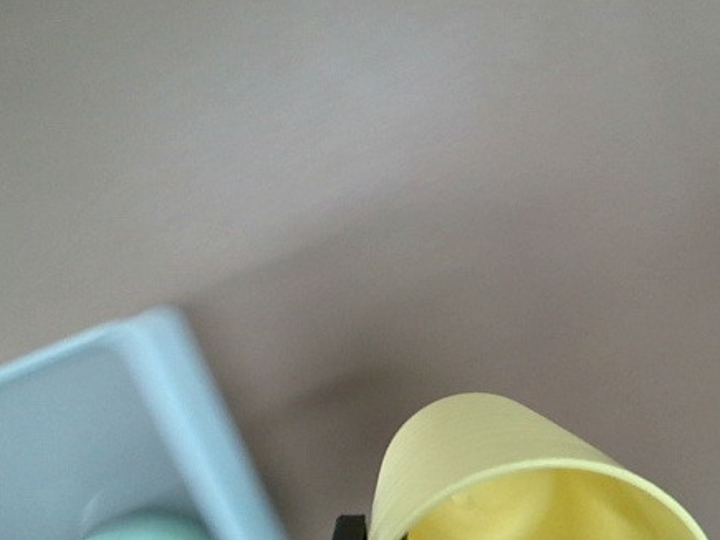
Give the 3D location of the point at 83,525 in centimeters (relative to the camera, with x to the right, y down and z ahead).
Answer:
(-16.9, 15.7, 39.5)

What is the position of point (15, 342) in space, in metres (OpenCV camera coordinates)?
(-0.197, 0.042, 0.380)

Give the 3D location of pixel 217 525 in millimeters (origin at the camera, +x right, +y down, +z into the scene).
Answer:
(-89, 161, 401)

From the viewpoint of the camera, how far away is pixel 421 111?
37.7cm

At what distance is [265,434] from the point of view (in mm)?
396

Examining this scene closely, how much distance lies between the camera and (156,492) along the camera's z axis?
0.395 m

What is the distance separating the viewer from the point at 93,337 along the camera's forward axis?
1.249 ft

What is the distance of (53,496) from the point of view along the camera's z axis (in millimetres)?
391

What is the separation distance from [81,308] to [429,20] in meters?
0.258

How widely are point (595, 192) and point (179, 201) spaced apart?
0.247 metres

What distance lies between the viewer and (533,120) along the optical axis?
0.381m

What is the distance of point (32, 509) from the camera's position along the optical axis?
39.1cm

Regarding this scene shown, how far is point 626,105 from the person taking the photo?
38.3 centimetres

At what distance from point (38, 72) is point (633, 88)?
0.337 m

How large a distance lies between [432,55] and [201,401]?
9.65 inches

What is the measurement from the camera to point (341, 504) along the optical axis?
1.331 feet

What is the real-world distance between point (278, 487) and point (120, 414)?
105 millimetres

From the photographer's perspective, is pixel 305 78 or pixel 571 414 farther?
pixel 571 414

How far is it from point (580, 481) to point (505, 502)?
0.090 feet

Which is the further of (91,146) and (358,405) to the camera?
(358,405)
